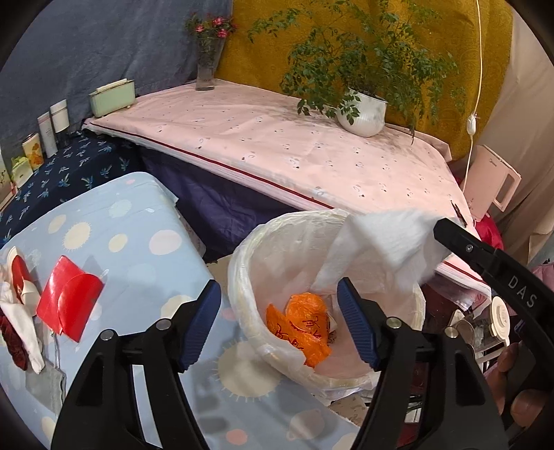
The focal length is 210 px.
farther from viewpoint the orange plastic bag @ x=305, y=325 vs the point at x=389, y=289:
orange plastic bag @ x=305, y=325
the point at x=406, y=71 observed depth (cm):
48.9
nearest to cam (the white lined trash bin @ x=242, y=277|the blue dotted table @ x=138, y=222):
white lined trash bin
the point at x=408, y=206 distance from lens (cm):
35.6
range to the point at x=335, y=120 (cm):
67.3
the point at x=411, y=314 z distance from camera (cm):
22.6
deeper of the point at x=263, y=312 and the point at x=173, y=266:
point at x=263, y=312
